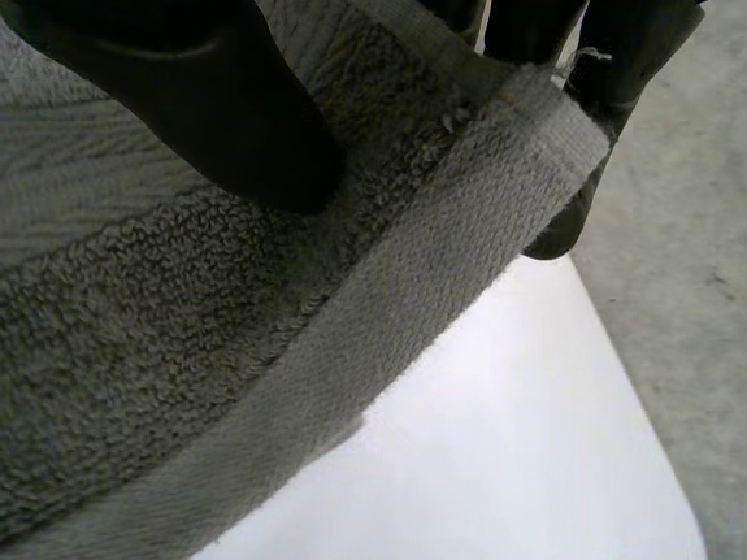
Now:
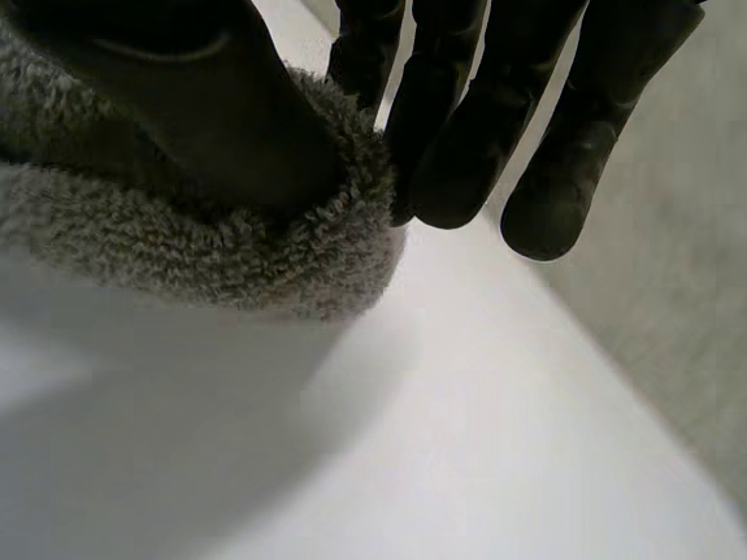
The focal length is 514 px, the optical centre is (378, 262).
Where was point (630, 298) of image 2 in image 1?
[652, 272]
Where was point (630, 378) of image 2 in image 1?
[624, 363]
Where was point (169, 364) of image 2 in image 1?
out of view
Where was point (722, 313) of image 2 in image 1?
out of view
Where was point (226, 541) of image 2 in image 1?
out of view
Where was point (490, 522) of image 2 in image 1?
[317, 520]
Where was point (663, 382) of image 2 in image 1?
[660, 377]
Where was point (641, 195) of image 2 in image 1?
[704, 148]
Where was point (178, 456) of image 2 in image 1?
out of view
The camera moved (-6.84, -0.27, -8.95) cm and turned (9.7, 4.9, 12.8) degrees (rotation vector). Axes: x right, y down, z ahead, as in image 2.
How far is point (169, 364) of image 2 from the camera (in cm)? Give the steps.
Match in image 1: out of view, so can't triangulate
Depth by eye ≈ 19.2 cm
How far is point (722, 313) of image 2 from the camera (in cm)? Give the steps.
Match in image 1: out of view, so can't triangulate
Depth by eye ≈ 54.4 cm
